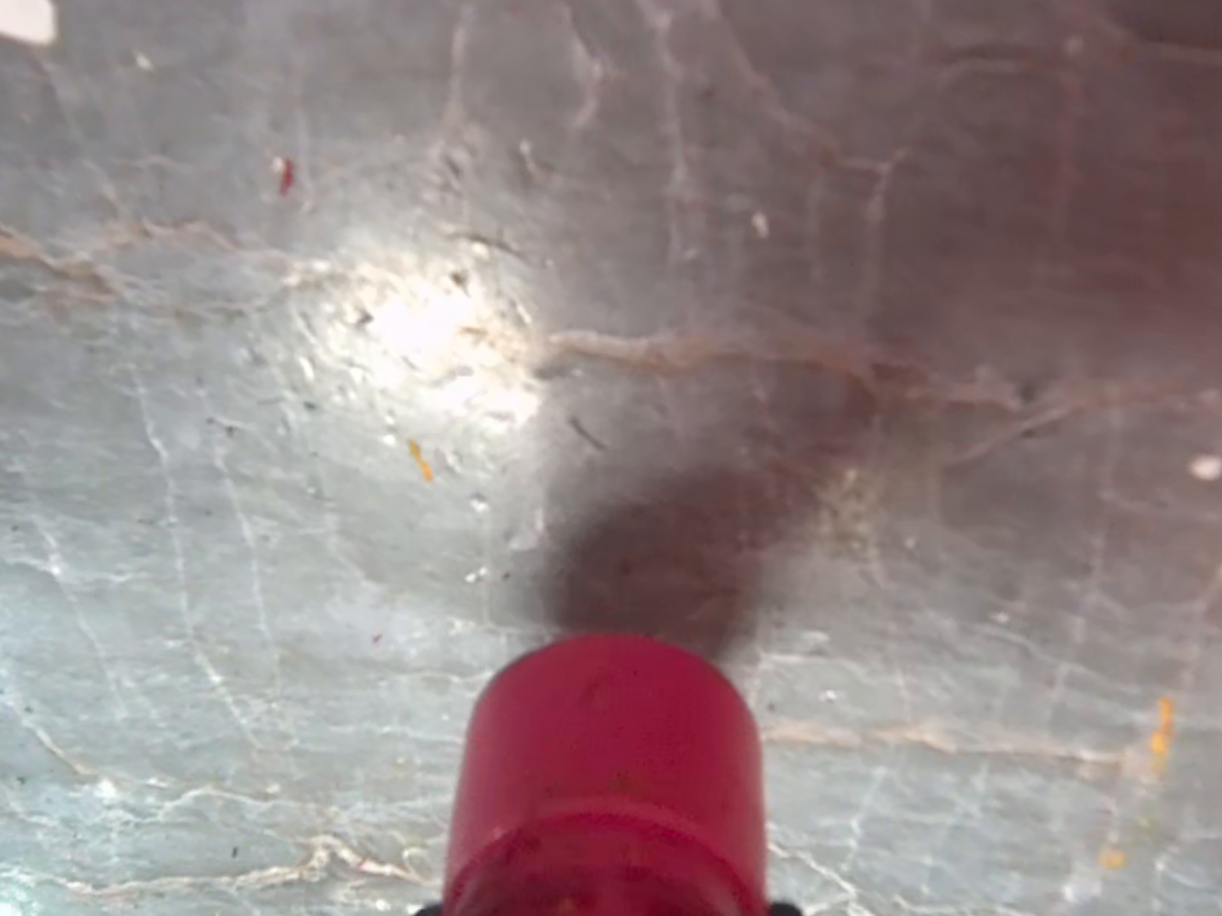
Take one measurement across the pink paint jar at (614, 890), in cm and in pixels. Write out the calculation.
Real size ≈ 2.9 cm
Edges: (446, 890), (764, 890)
Size in the image = 764 − 446 = 318 px
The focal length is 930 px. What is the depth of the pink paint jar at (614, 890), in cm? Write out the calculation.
Depth = focal length × real size ÷ size in the image = 930 × 2.9 ÷ 318 = 8.5 cm
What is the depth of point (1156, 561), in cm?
10.4
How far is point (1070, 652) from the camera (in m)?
0.11
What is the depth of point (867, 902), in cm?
13.8
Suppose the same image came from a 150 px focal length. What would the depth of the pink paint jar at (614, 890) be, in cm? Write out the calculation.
Depth = focal length × real size ÷ size in the image = 150 × 2.9 ÷ 318 = 1.4 cm
